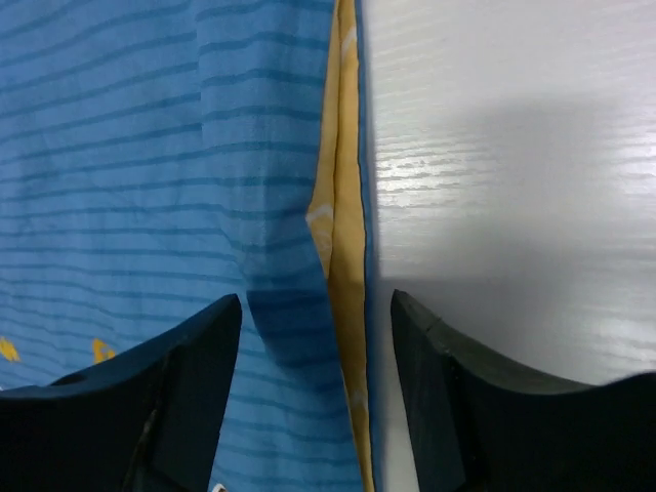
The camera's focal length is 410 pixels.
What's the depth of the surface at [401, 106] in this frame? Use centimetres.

about 13.4 cm

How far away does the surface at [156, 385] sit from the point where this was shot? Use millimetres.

about 77 mm

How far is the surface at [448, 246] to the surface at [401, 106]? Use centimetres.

about 4.9 cm

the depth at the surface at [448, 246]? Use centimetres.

about 13.4 cm

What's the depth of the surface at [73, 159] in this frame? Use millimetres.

about 221 mm

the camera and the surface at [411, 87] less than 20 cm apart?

yep

